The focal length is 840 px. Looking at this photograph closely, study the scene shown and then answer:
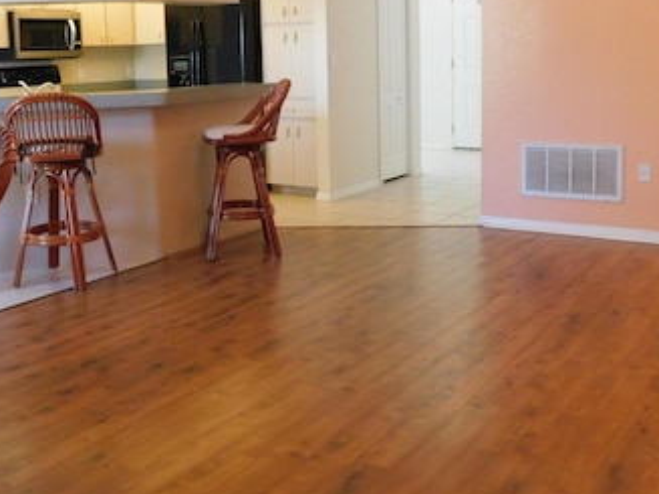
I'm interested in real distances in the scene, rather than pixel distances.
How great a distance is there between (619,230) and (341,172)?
2320 mm

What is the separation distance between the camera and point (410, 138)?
7.95m

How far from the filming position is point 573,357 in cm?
336

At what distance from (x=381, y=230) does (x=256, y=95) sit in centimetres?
122

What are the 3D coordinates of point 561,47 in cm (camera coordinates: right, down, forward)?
(142, -123, 523)

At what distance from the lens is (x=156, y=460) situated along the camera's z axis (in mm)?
2552

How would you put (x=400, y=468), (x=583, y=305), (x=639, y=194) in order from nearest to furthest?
(x=400, y=468), (x=583, y=305), (x=639, y=194)

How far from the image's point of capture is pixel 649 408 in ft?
9.61

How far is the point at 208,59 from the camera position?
6484 mm

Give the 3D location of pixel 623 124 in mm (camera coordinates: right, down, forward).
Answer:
(1746, -743, 5156)

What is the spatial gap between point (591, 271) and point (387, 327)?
4.77 ft

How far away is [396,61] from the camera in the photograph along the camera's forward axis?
24.7 ft

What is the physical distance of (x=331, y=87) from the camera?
6.59 meters

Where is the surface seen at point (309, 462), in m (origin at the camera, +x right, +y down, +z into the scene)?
(-0.06, 0.63, 2.56)

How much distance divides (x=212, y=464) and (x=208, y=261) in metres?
2.44

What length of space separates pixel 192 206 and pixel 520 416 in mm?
2816

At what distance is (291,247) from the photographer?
17.2 ft

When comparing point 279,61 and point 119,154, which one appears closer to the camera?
point 119,154

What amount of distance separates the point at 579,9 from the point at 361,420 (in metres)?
3.35

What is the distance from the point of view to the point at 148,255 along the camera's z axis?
16.1ft

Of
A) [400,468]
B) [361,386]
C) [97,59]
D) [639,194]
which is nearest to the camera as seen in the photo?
[400,468]

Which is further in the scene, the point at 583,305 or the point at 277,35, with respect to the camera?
the point at 277,35
